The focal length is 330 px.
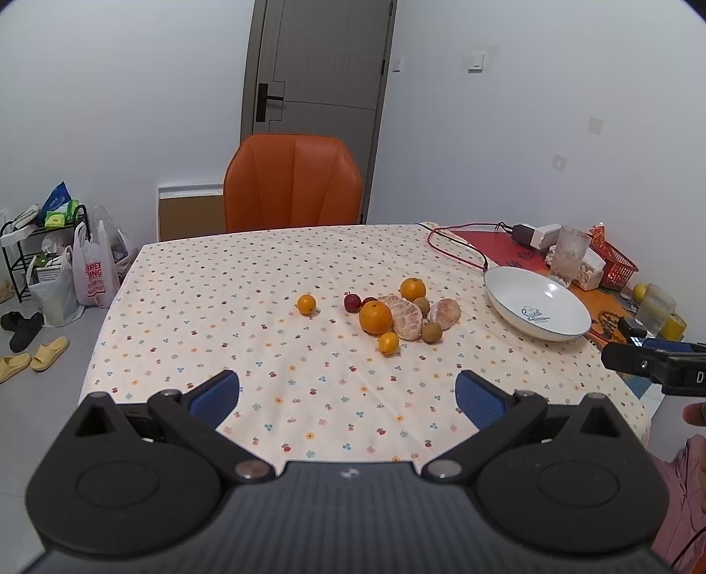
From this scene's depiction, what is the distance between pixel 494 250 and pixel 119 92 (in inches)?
79.65

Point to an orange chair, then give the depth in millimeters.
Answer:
[292,194], 1160 millimeters

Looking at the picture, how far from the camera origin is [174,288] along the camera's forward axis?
0.452 meters

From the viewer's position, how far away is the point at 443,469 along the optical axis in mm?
60

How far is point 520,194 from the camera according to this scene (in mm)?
1108

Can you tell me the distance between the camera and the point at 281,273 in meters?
0.529

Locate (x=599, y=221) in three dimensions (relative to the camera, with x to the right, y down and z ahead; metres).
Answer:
(0.804, -0.236, 0.806)

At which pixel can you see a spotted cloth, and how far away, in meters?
(247, 283), 0.491 meters

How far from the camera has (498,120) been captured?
3.667ft

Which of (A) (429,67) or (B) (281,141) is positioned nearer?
(B) (281,141)

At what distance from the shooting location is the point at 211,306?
42.9cm

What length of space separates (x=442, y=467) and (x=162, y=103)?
6.783ft

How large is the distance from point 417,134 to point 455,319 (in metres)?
1.517

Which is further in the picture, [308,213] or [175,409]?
[308,213]

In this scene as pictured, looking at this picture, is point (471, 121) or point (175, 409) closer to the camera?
point (175, 409)

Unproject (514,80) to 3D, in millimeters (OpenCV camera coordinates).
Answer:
(660, -859, 981)

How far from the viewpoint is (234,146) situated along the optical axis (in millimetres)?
1741

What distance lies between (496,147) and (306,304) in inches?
46.18

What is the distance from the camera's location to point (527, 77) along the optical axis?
0.922m
